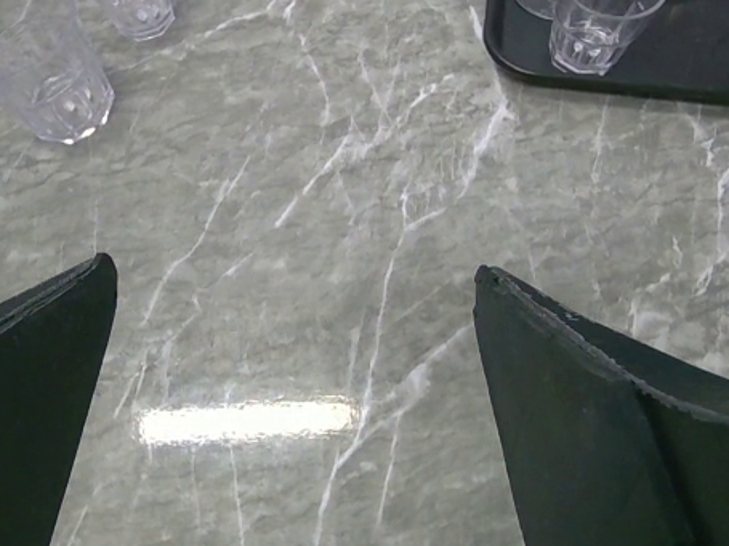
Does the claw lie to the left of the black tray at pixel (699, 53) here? Yes
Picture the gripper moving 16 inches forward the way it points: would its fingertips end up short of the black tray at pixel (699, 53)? No
